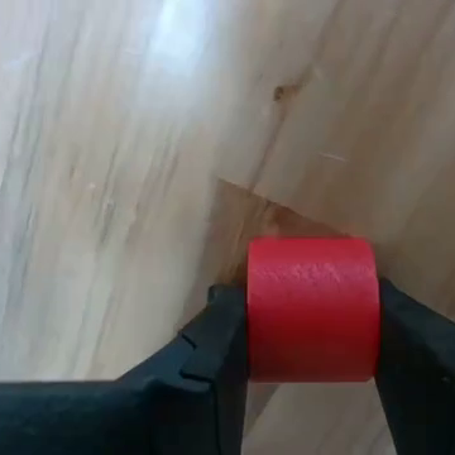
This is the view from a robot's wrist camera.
What does the red cylinder at (x=312, y=310) measure across? (Unit: centimetres) Return JSON.

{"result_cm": 2.9}

